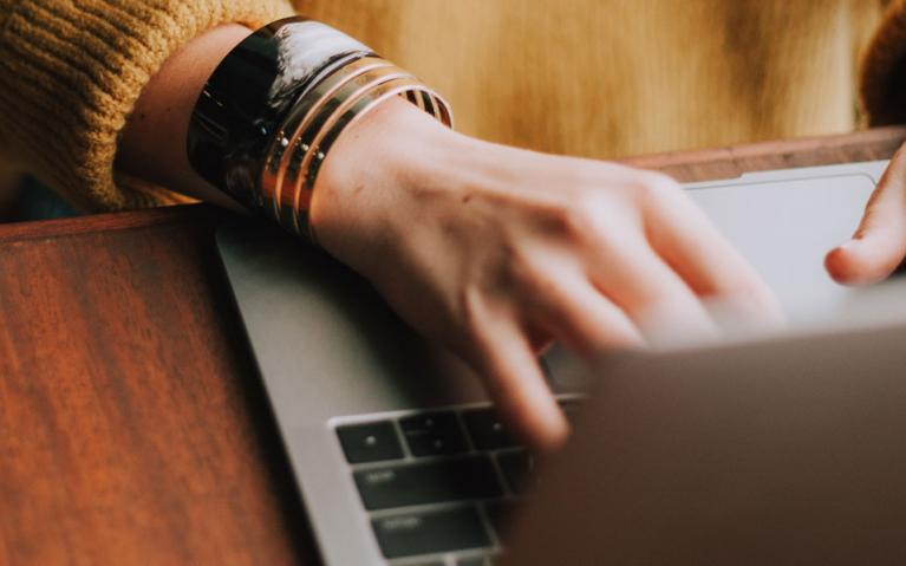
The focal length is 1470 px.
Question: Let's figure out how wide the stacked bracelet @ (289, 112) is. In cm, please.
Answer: 6.9 cm

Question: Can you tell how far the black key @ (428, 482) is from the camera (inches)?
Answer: 15.8 in

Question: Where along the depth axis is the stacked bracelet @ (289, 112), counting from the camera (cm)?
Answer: 47.5 cm

